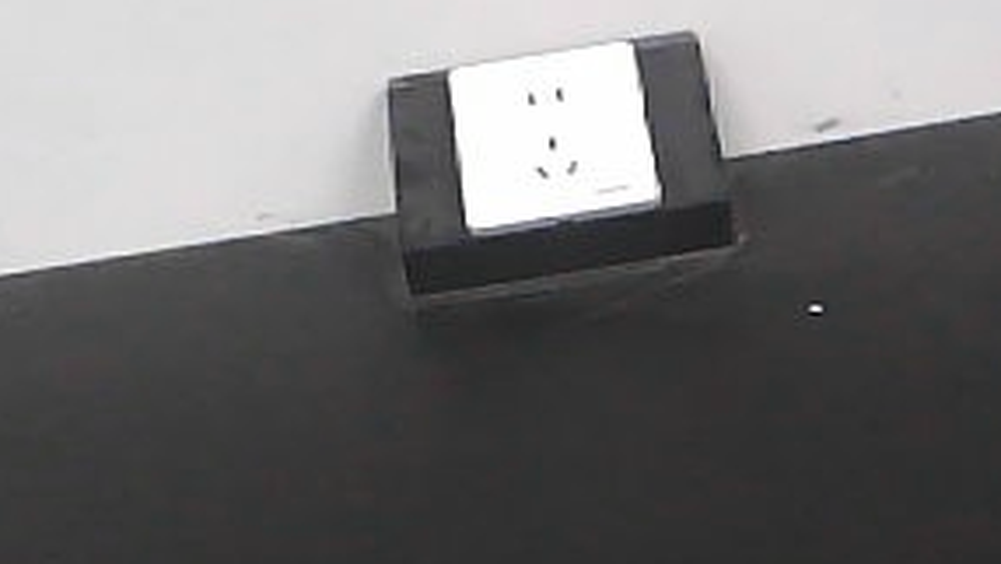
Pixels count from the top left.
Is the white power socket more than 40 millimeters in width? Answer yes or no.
yes

